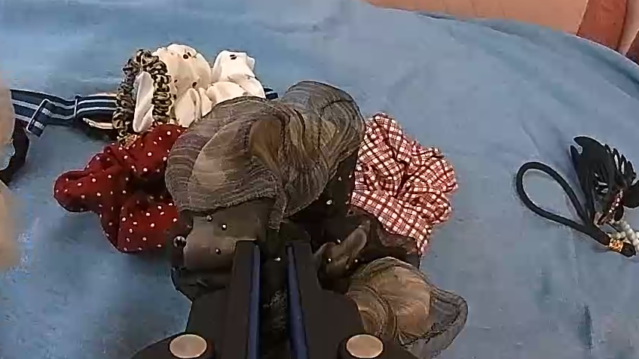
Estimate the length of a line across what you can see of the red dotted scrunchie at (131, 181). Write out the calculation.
True size: about 5.6 cm
Edge pixels: (114, 248), (120, 140)
Size in the image = sqrt((120 - 114)^2 + (248 - 140)^2) = 108 px
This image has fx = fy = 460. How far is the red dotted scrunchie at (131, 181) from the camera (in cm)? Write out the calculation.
Distance from the camera = focal length * true size / size in the image = 460 * 5.6 / 108 = 23.9 cm
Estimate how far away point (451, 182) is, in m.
0.278
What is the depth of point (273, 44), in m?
0.394
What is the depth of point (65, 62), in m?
0.333
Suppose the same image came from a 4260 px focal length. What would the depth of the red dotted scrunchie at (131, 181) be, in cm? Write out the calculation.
Distance from the camera = focal length * true size / size in the image = 4260 * 5.6 / 108 = 220.9 cm
